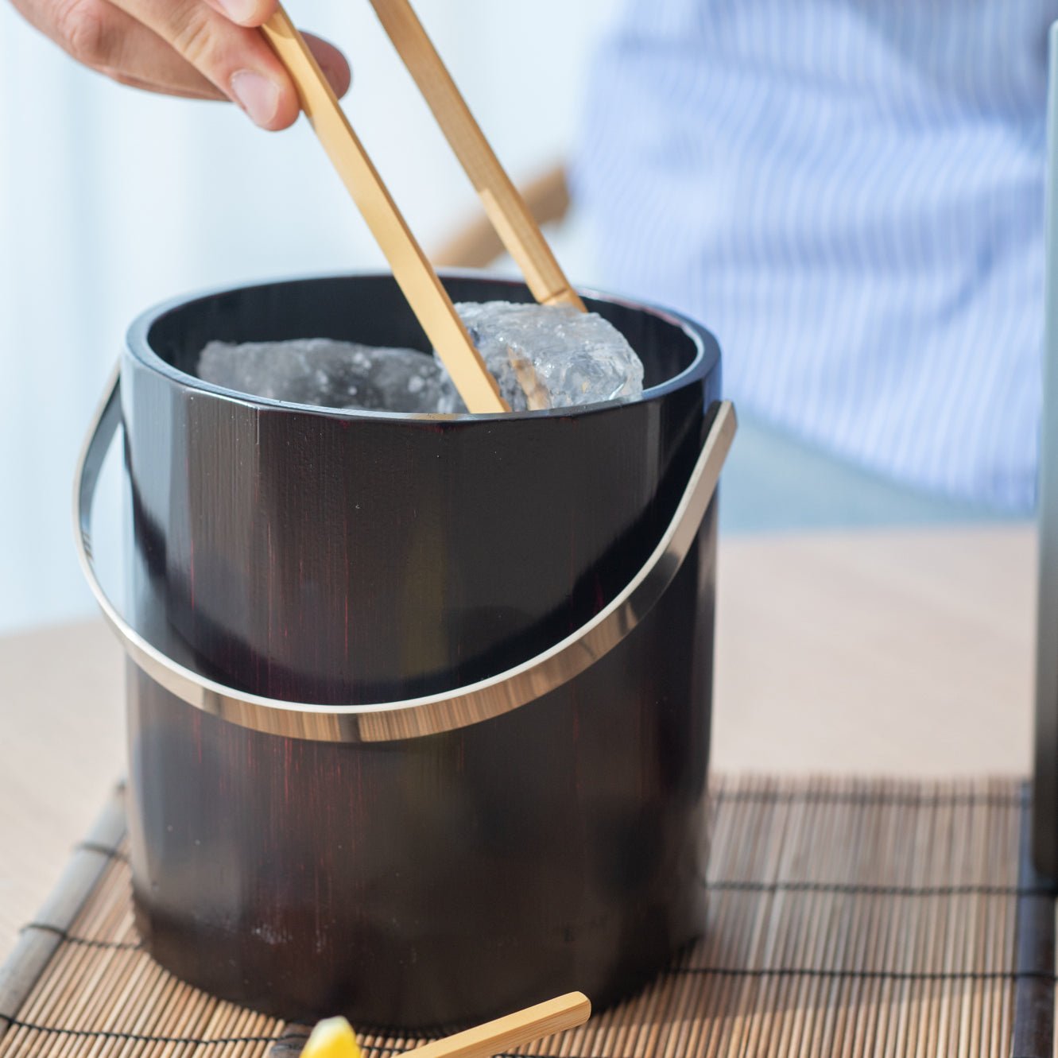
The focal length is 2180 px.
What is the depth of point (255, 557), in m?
0.45
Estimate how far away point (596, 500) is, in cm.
45.1
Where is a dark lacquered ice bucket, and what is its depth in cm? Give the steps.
Pixel: (412, 672)
Opposite edges: (358, 280), (464, 1021)
Size in pixels = sqrt((464 - 358)**2 + (1021 - 280)**2) = 749 px
Physical size ~ 16.0 cm
Distance from the camera = focal length * physical size / size in pixels = 2180 * 16.0 / 749 = 46.6 cm
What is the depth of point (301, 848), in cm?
46.8
